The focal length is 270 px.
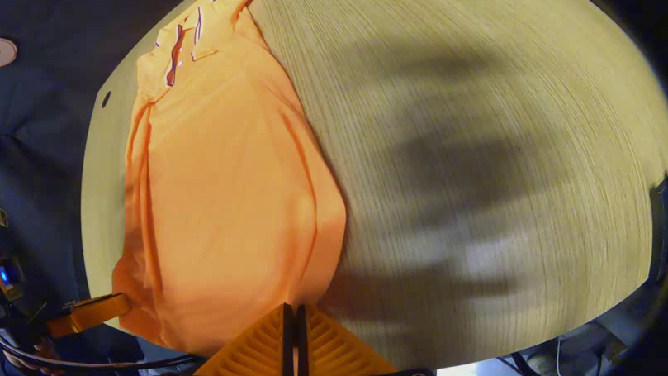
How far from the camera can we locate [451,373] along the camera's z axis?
0.12 m

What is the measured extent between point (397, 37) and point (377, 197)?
0.455ft

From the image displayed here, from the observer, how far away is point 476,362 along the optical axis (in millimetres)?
115

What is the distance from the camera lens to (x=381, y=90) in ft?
0.56

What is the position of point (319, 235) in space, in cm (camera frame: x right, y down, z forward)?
(-0.9, 3.4, 16.4)

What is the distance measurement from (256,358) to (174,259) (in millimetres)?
184

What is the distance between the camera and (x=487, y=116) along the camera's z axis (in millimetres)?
139

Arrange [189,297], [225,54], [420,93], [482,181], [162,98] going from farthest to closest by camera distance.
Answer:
[162,98] > [225,54] > [189,297] > [420,93] > [482,181]

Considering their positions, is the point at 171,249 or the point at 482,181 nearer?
the point at 482,181

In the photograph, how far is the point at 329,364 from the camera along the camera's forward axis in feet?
0.27

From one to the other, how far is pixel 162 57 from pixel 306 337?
1.539ft

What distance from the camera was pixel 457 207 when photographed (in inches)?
5.56

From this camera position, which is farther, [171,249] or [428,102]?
[171,249]

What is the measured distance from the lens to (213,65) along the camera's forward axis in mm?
249

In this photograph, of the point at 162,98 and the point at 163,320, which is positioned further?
the point at 162,98

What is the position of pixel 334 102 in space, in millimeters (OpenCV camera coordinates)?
(2, -70, 183)

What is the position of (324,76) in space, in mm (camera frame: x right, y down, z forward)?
(-4, -98, 189)

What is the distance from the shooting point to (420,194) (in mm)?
151

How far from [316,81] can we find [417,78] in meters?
0.08

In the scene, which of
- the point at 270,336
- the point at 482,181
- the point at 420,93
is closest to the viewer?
the point at 270,336

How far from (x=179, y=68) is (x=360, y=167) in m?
0.30

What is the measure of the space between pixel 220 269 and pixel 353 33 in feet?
0.82

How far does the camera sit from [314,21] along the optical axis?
8.00 inches
